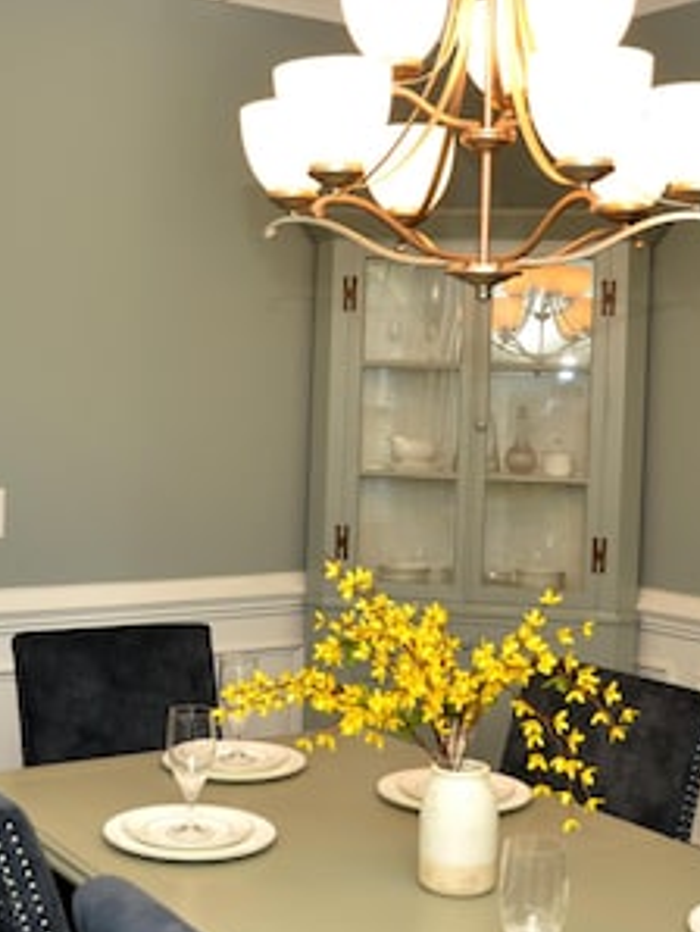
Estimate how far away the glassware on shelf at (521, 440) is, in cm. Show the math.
Edges: (517, 405), (527, 475)
Actual span ~ 19.0 cm
Span in the image = sqrt((527 - 517)**2 + (475 - 405)**2) = 71 px
Focal length ~ 1450 px
Distance = focal length * actual span / span in the image = 1450 * 19.0 / 71 = 388.0 cm
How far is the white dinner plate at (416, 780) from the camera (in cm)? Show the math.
Edges: (375, 788), (531, 793)
Actual span ~ 26.8 cm
Span in the image = sqrt((531 - 375)**2 + (793 - 788)**2) = 156 px
Distance = focal length * actual span / span in the image = 1450 * 26.8 / 156 = 249.1 cm
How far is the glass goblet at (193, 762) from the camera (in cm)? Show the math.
Edges: (190, 703), (190, 809)
Actual span ~ 16.0 cm
Span in the image = 809 - 703 = 106 px
Distance = focal length * actual span / span in the image = 1450 * 16.0 / 106 = 218.9 cm
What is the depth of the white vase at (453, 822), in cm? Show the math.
Edges: (467, 762), (466, 898)
Actual span ~ 19.0 cm
Span in the image = sqrt((467 - 466)**2 + (898 - 762)**2) = 136 px
Distance = focal length * actual span / span in the image = 1450 * 19.0 / 136 = 202.6 cm
